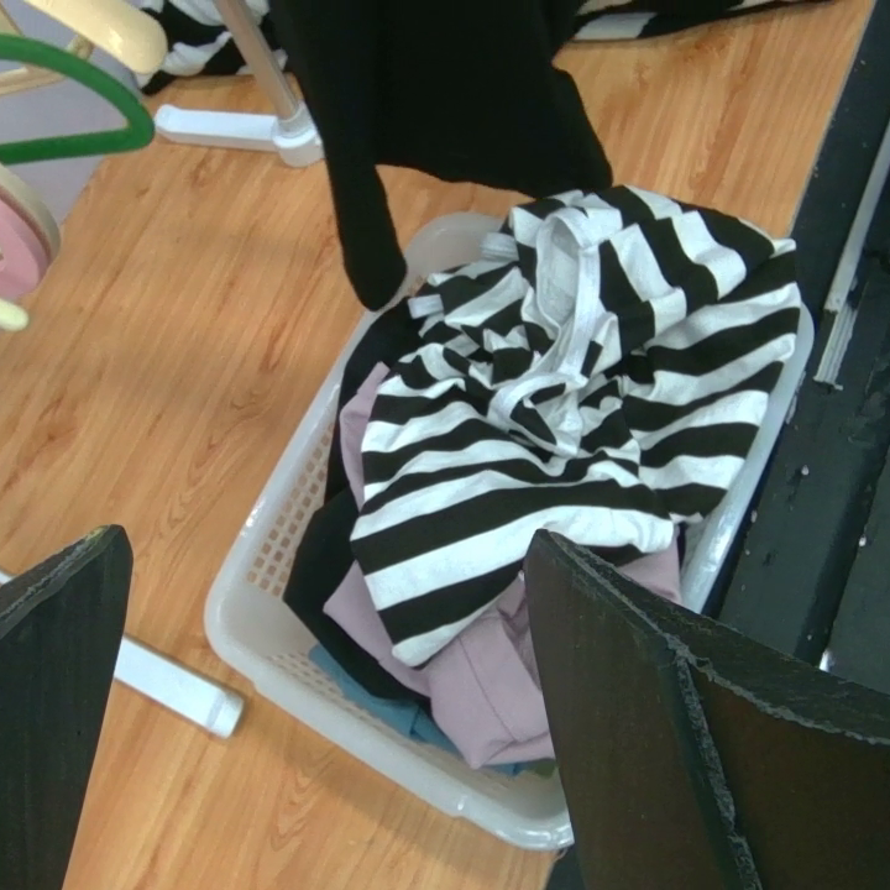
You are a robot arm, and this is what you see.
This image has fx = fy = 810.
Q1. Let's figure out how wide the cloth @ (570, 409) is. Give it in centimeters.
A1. 27.2cm.

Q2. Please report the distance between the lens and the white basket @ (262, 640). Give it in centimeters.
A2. 52.1cm.

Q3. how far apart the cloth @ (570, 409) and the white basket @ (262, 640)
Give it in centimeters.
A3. 24.2cm.

